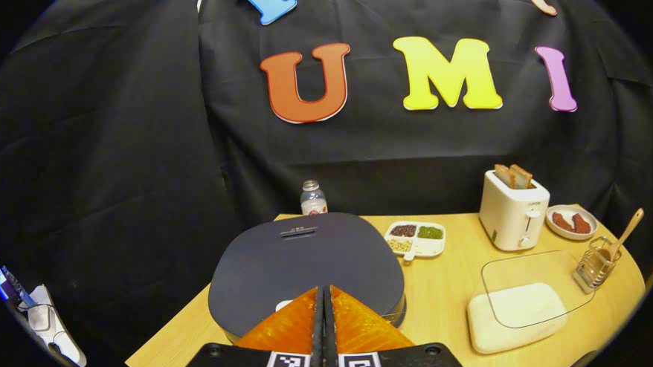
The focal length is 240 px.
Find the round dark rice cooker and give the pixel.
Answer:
(305,262)

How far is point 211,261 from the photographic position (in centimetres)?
81.4

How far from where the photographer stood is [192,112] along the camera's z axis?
2.379 ft

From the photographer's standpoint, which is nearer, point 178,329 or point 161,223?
point 178,329

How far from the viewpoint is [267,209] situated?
915mm

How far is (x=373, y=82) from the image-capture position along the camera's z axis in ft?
2.151

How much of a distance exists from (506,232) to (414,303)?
0.897 ft

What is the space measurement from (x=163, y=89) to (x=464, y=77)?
38.85 inches

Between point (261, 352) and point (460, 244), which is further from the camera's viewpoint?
point (460, 244)

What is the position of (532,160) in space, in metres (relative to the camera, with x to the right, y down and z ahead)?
(0.699, -0.094, 0.577)

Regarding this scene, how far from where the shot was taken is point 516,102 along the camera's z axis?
1.790ft

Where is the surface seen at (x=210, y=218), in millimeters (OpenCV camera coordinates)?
(-441, 151, 820)

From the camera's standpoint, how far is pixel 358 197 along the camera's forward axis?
0.782 m

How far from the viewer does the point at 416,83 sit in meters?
0.630

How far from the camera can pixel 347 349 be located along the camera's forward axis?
0.072 m

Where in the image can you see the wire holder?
[595, 266]

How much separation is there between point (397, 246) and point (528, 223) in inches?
12.63

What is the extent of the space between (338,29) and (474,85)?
0.478m

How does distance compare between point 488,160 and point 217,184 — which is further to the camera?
point 217,184
